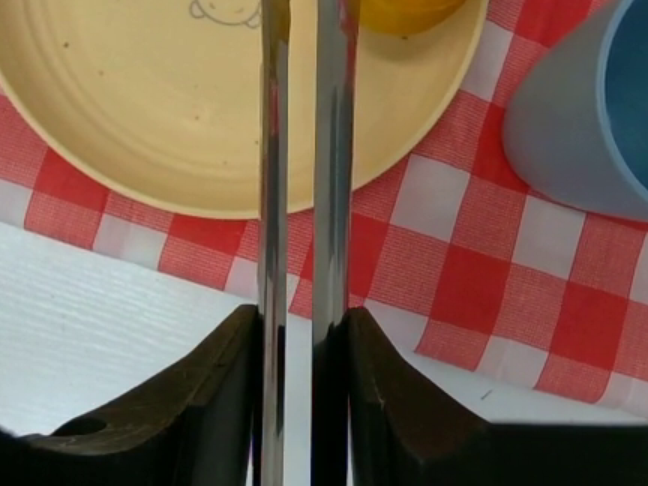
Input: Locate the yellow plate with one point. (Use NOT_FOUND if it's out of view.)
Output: (116, 86)
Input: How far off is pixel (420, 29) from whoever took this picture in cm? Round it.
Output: Looks like 21 cm.
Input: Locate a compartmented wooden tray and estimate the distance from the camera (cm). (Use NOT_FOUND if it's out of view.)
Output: NOT_FOUND
